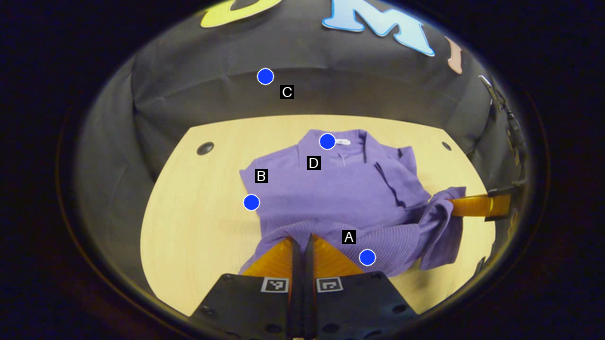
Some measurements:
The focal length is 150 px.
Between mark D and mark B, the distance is 25 cm.
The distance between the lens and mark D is 38 cm.
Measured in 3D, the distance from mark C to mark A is 54 cm.
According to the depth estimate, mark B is 27 cm from the camera.
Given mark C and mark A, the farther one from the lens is mark C.
